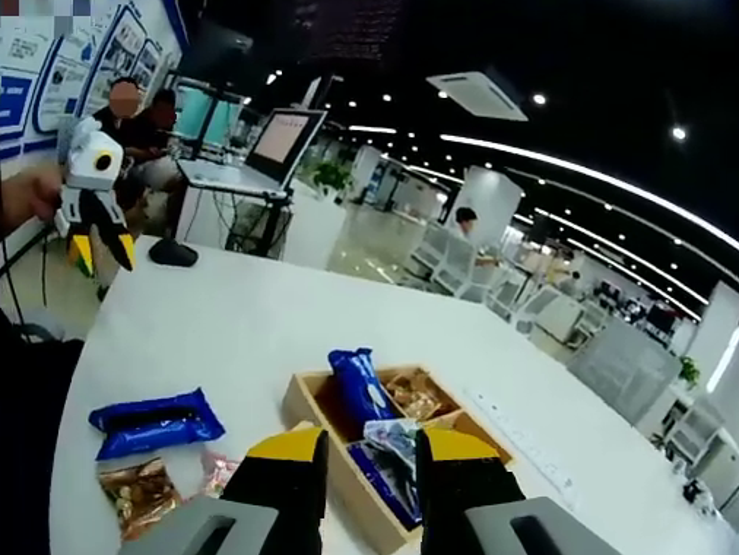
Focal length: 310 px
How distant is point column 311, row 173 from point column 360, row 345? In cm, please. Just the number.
187.6
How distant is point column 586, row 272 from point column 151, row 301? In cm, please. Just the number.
592.0
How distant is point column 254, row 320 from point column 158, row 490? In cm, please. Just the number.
31.5
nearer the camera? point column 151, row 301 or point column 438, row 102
point column 151, row 301
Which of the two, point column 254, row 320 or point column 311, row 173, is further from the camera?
point column 311, row 173
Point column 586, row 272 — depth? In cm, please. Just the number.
453.7
